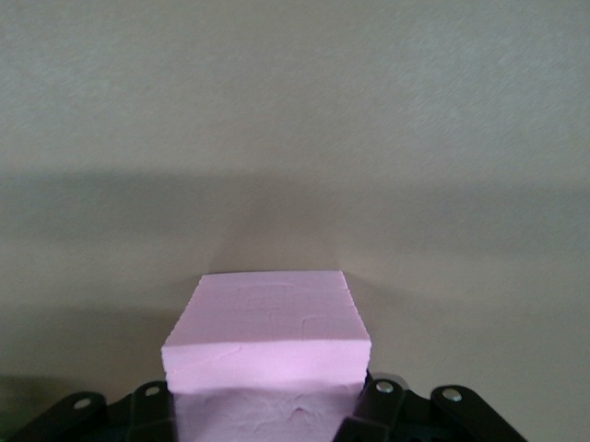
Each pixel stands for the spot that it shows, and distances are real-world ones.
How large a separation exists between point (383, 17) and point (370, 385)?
5.40 inches

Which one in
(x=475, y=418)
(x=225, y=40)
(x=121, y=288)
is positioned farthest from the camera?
(x=121, y=288)

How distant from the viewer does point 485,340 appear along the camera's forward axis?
171 mm

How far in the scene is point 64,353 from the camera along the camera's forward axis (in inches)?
6.63

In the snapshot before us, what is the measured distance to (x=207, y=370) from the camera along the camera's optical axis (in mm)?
103

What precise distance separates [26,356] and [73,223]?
73 millimetres

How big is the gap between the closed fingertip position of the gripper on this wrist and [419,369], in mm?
73

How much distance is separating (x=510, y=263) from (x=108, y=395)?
0.661ft

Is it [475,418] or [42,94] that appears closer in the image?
[475,418]

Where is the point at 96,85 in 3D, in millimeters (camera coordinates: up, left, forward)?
(56, 82, 143)

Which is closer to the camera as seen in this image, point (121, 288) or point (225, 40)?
point (225, 40)

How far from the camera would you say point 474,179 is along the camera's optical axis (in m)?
0.15

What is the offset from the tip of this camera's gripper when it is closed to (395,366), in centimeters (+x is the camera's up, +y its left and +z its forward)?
(-1.1, -5.9, 1.1)

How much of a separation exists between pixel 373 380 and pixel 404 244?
0.07 m

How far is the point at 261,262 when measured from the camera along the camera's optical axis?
0.16 m

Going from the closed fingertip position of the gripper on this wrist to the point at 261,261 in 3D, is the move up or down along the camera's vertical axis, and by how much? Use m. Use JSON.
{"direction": "up", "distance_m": 0.042}

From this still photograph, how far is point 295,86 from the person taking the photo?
5.74 inches

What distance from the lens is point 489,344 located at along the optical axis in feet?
0.56

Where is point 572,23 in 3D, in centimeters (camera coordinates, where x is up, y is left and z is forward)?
(7.9, -10.9, 14.1)

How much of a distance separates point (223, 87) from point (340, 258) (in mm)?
89

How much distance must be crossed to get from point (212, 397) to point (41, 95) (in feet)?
0.45

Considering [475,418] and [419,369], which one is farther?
[419,369]

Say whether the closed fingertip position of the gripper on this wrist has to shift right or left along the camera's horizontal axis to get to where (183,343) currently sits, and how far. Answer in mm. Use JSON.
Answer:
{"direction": "left", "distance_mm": 22}

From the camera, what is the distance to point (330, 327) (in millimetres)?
111

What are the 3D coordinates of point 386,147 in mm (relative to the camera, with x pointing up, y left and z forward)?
(32, -38, 152)

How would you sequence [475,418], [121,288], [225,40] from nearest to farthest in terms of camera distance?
1. [475,418]
2. [225,40]
3. [121,288]

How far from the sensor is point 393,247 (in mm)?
161
